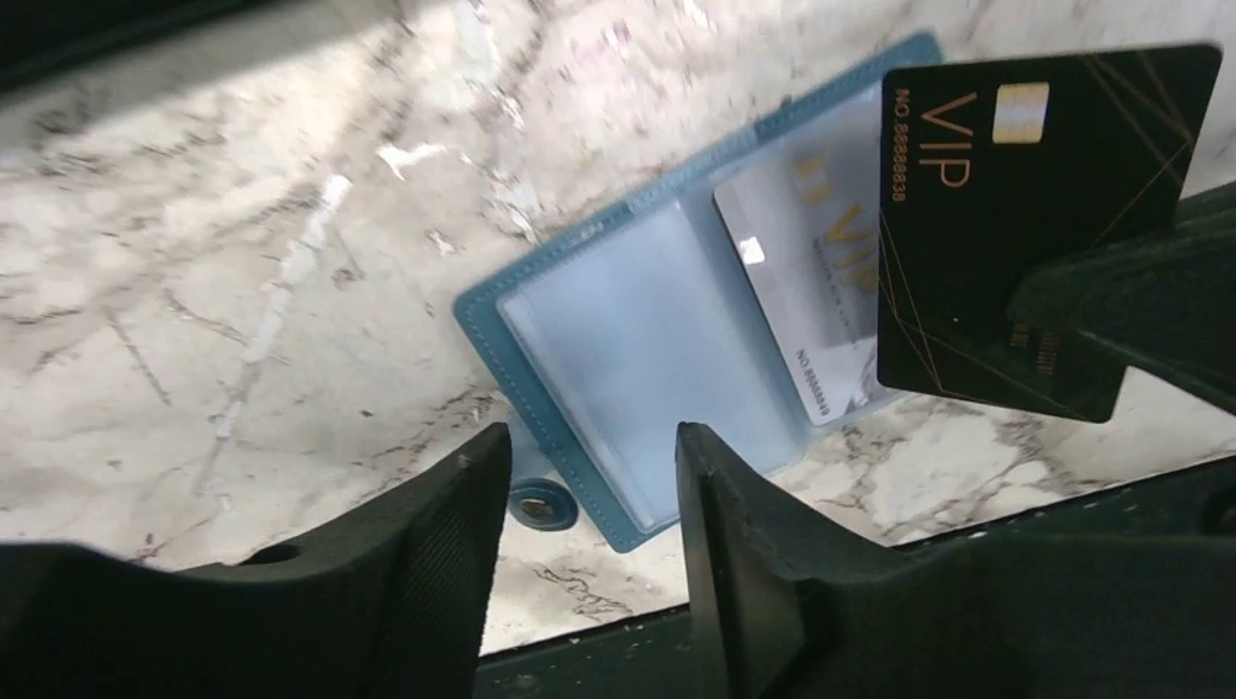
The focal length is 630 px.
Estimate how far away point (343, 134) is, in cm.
17.1
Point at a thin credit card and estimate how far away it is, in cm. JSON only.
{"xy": [800, 200], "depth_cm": 18.5}
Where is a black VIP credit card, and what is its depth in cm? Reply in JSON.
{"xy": [1037, 146], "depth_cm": 12.4}
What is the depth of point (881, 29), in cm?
17.9
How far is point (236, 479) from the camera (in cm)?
19.9
